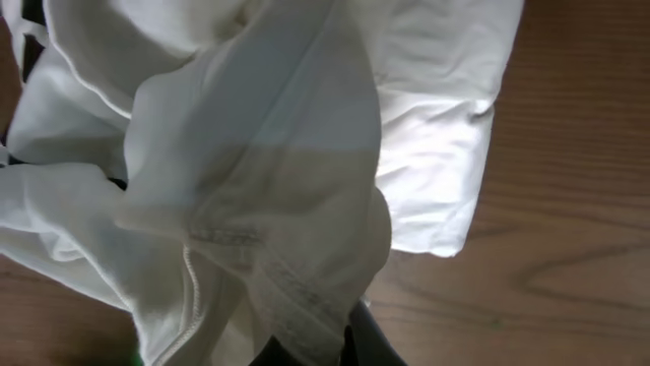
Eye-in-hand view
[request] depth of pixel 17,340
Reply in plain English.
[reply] Pixel 17,340 sits about 29 cm away.
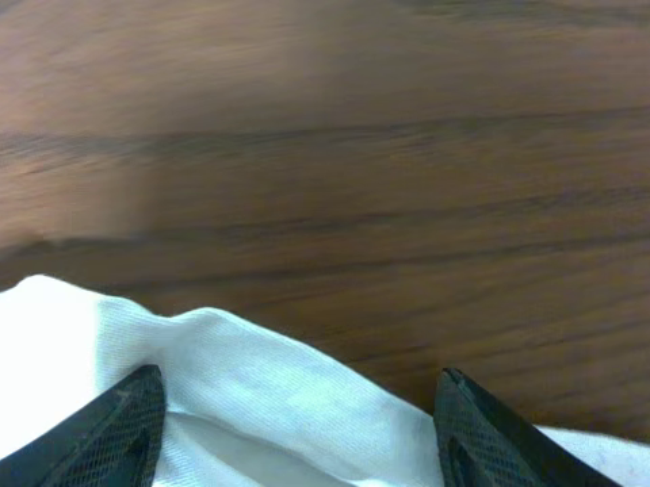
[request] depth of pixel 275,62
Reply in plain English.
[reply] Pixel 275,62 sits about 10 cm away.
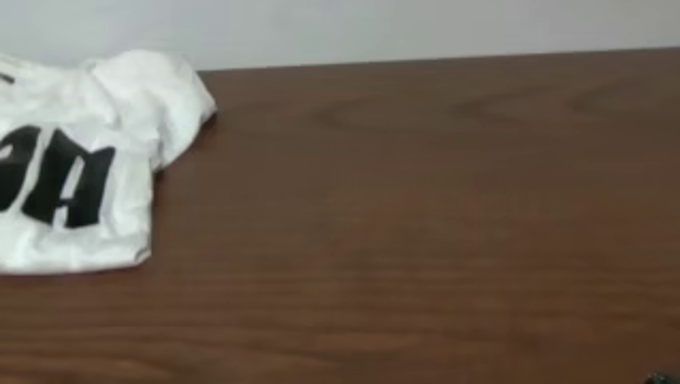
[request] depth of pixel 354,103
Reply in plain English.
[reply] Pixel 354,103 sits about 55 cm away.
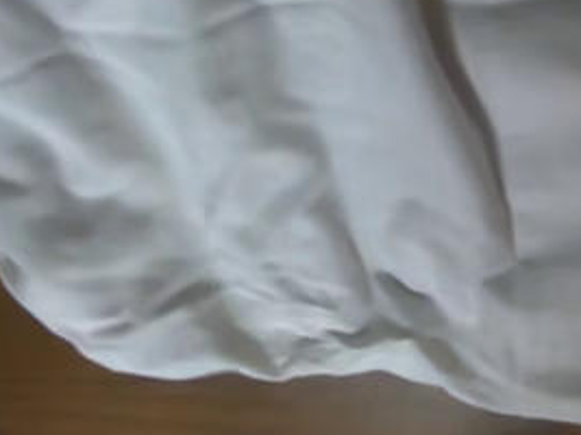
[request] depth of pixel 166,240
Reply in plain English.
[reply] Pixel 166,240 sits about 20 cm away.
